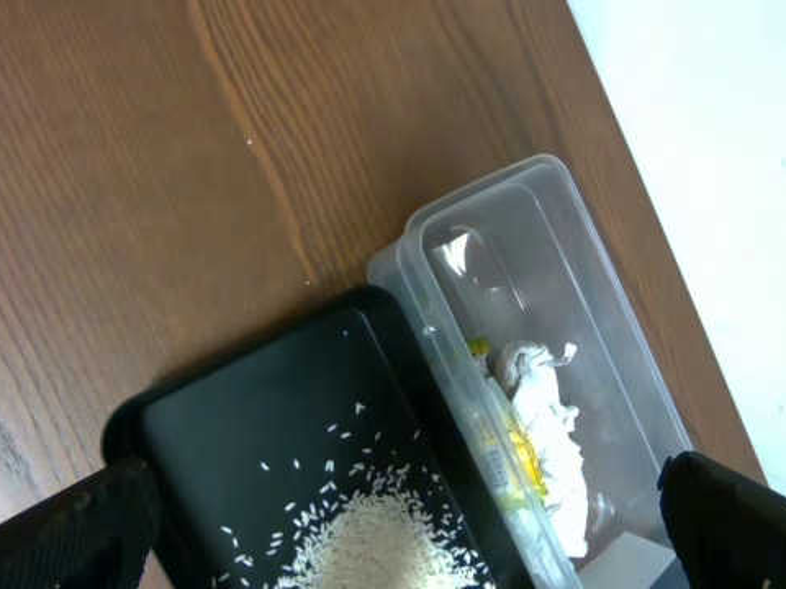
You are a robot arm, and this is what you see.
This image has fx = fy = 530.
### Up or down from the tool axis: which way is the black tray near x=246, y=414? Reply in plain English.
It's down.

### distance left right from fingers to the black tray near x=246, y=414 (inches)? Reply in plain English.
4.0 inches left, roughly.

